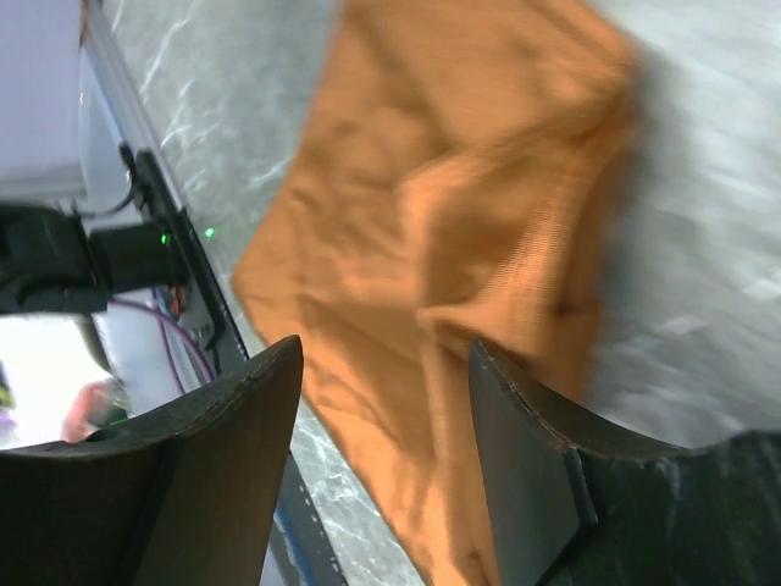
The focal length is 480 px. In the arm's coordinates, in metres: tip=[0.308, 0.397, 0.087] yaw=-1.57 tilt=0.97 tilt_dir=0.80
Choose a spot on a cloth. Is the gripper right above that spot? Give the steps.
Cloth: pixel (437, 219)
Spot straight below the gripper: (459, 323)
Offset right in the image ≈ -0.005 m
Offset up in the image ≈ 0.037 m
Image right, in the arm's axes = (cos(yaw), sin(yaw)) = (cos(-1.57), sin(-1.57)) = (0.001, -1.000)
Image up, in the arm's axes = (-sin(yaw), cos(yaw)) = (1.000, 0.001)
Move = offset right × image right + offset up × image up = -0.005 × (0.001, -1.000) + 0.037 × (1.000, 0.001) = (0.037, 0.005) m
Target = tip + move = (0.308, 0.397) + (0.037, 0.005) = (0.345, 0.402) m
Distance to move = √(0.037² + 0.005²) = 0.037 m
Lined up (within 0.02 m)? 0.037 ≥ 0.02, so no
